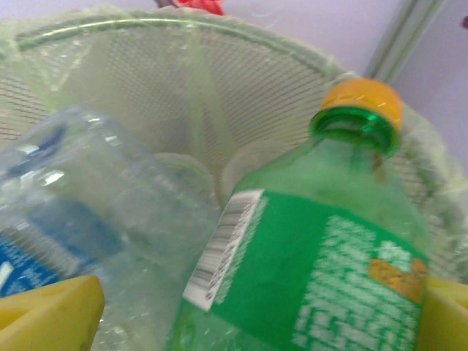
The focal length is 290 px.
### up/down in my cam frame to face the round grey-green bin @ (146, 73)
Answer in JSON.
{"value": "up"}

### Estimate the distance from the camera to the round grey-green bin @ (146, 73). Measure in mm. Answer in JSON.
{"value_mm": 182}

### Operator check: the round grey-green bin @ (146, 73) left or right of TCP? Answer in JSON.
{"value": "left"}

